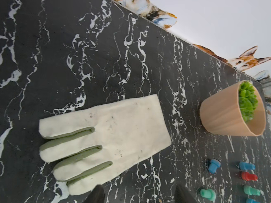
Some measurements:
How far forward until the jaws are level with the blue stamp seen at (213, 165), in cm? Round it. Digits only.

23

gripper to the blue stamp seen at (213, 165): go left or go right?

right

